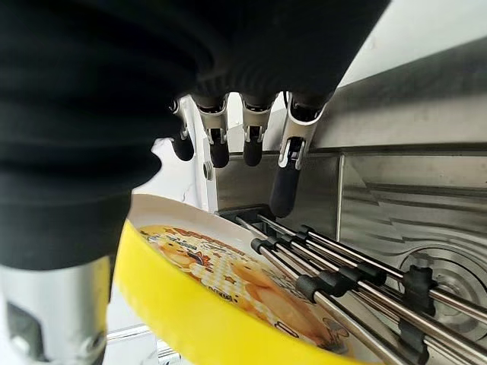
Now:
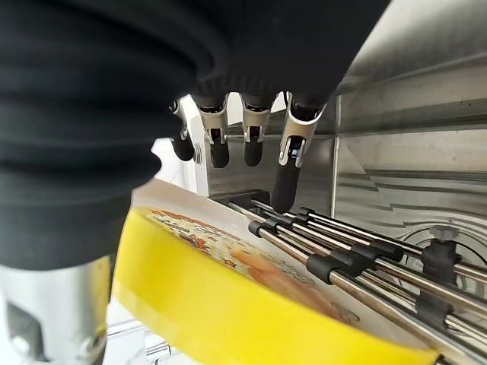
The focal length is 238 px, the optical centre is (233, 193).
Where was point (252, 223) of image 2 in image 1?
[254, 240]
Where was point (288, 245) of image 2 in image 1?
[282, 265]
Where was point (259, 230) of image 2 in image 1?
[260, 247]
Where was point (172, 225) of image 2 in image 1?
[182, 243]
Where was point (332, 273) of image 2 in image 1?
[316, 293]
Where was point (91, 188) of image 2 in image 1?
on the gripper
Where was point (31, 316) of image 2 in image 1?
on the gripper
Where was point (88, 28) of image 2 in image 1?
on the gripper
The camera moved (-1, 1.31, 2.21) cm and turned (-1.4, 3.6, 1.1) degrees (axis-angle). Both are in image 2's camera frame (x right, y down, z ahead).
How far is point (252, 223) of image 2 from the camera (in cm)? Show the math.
Same point in image 1: (254, 240)
Lens distortion: small
Without the rotation = (254, 240) rotated by (1.4, -3.6, -1.1) degrees = (240, 234)
Disparity in x = 240 - 252 = -12 px
Pixels from centre = 240 - 233 = 7 px
Depth = (focal length · move right - pixels from centre · move ahead) / disparity = (238 · (-1) - 7 · 2.21) / (-12) = (-238 - 15.47) / (-12) = -253.47 / (-12) = 21.1 cm
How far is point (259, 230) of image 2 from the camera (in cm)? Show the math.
Same point in image 1: (260, 247)
Lens distortion: small
Without the rotation = (260, 247) rotated by (1.4, -3.6, -1.1) degrees = (246, 240)
Disparity in x = 246 - 259 = -13 px
Pixels from centre = 246 - 233 = 13 px
Depth = (focal length · move right - pixels from centre · move ahead) / disparity = (238 · (-1) - 13 · 2.21) / (-13) = (-238 - 28.73) / (-13) = -266.73 / (-13) = 20.5 cm
